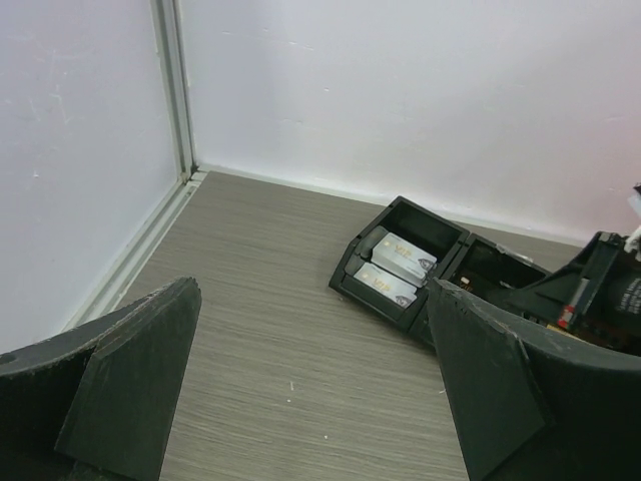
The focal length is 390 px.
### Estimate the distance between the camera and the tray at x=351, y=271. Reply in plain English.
The picture puts the tray at x=351, y=271 at a depth of 54.9 cm.

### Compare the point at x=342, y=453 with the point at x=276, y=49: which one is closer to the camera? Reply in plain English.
Comparing how far the point at x=342, y=453 and the point at x=276, y=49 are from the camera, the nearer is the point at x=342, y=453.

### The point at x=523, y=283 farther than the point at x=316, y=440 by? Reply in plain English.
The extra depth of the point at x=523, y=283 over the point at x=316, y=440 is 12.9 cm.

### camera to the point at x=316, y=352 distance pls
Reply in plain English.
The point at x=316, y=352 has a depth from the camera of 48.4 cm.

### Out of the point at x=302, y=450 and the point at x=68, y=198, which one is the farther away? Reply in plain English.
In this photo, of the point at x=302, y=450 and the point at x=68, y=198, the more distant one is the point at x=68, y=198.

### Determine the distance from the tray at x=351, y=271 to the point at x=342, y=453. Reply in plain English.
distance from the tray at x=351, y=271 to the point at x=342, y=453 is roughly 23.1 cm

